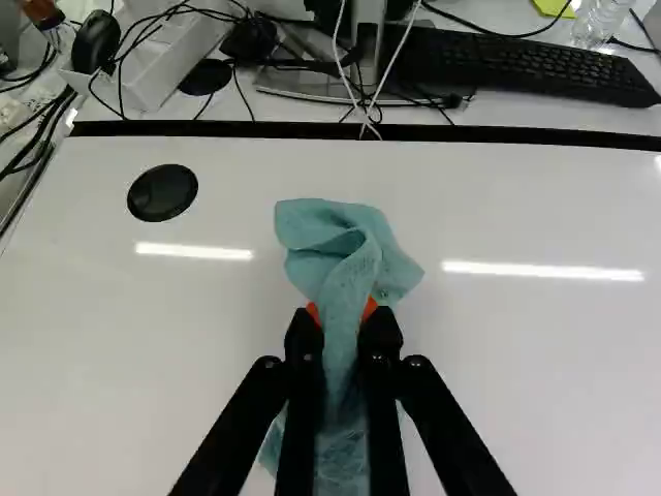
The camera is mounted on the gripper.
**Check which of the surface at (x=170, y=404) and the surface at (x=462, y=212) is farther from the camera. Tell me briefly.**
The surface at (x=462, y=212) sits farther back.

**camera to the surface at (x=208, y=66) distance pls
(Unit: centimeters) A rough figure will do. Tell me briefly.**
Roughly 39 centimeters from the viewpoint.

**How far does the camera sit from the table @ (x=537, y=372), in centimeters? A rough figure will do. Tell me briefly.**
Looks like 24 centimeters.

**The surface at (x=598, y=255) and the surface at (x=495, y=118): how much farther off is the second one, in centimeters? A rough figure will do. Tell me briefly.**
Around 8 centimeters, I think.

**How far away does the surface at (x=486, y=127) sit from the point where this was shot, in centimeters? A rough figure will do. Tell me briefly.**
I'd estimate 36 centimeters.

**For this image, determine the depth of the surface at (x=224, y=355). (Unit: centimeters) A rough figure will do. Tell me briefly.**
About 24 centimeters from the camera.

